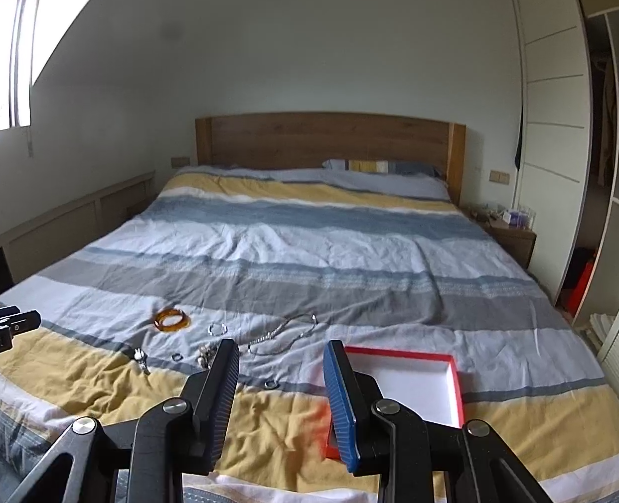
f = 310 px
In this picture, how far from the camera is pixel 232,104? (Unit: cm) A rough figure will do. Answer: About 196 cm
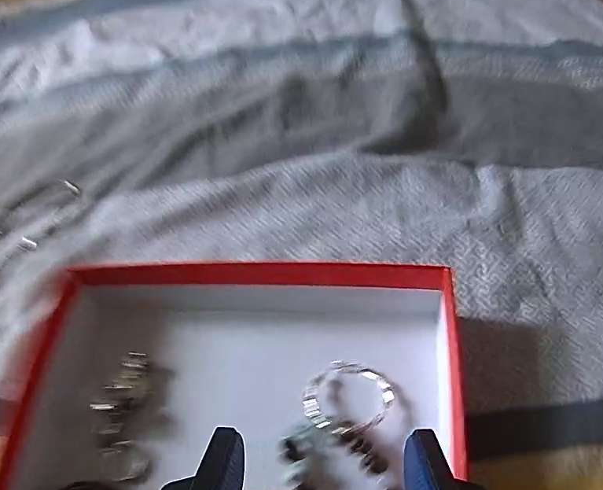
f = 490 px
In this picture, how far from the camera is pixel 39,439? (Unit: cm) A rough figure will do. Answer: About 21 cm
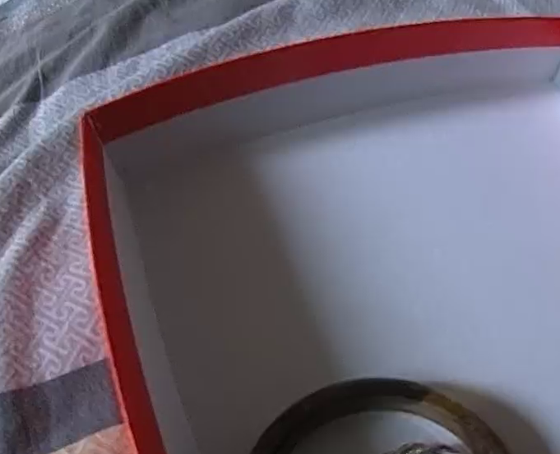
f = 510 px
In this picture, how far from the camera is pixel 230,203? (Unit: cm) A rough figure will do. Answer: About 17 cm
